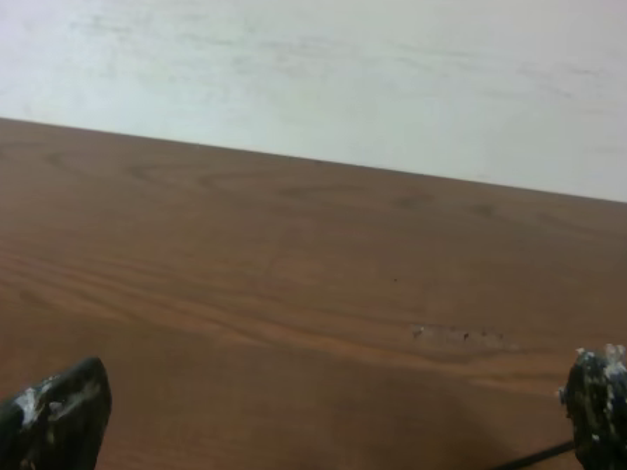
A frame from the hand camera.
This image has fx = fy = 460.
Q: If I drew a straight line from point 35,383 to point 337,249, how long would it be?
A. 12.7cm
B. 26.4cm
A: B. 26.4cm
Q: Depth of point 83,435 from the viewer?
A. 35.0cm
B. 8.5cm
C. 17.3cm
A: B. 8.5cm
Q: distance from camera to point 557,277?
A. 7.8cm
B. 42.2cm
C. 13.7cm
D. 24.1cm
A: B. 42.2cm
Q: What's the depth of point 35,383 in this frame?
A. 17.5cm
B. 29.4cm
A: B. 29.4cm
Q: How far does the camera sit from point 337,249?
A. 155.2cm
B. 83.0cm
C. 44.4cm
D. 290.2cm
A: C. 44.4cm
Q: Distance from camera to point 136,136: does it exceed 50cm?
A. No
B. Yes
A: B. Yes
